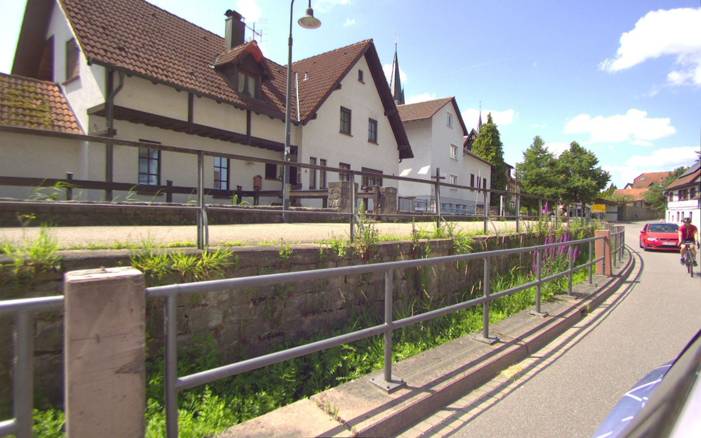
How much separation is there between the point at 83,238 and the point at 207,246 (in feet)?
4.26

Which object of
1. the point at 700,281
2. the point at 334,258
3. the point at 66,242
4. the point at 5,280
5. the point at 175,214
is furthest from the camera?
the point at 700,281

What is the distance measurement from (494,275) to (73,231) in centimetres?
696

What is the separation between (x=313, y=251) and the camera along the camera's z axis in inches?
163

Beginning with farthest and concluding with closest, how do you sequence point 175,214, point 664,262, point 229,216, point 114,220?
1. point 664,262
2. point 229,216
3. point 175,214
4. point 114,220

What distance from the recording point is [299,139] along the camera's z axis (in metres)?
15.8

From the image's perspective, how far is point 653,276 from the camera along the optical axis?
946cm

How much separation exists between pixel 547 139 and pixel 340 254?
75263 millimetres

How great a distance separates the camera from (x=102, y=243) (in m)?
3.31

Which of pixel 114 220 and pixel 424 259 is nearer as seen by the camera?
pixel 424 259

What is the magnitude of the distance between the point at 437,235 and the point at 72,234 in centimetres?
507

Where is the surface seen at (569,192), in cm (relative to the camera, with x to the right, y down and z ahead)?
(4063, -390, 6603)

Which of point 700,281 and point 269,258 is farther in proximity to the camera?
point 700,281

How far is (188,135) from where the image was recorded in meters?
13.0

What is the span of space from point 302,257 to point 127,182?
8279 millimetres

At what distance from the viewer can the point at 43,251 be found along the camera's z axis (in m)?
2.72

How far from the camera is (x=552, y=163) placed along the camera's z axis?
69651 mm

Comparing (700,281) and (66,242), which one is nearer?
(66,242)

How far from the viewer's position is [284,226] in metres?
6.52

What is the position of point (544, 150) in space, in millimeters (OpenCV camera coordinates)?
(37654, -11770, 68658)

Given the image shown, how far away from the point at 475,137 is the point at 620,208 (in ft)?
129

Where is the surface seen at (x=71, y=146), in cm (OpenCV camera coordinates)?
(-825, -197, 1091)

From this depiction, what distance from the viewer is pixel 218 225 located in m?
6.23
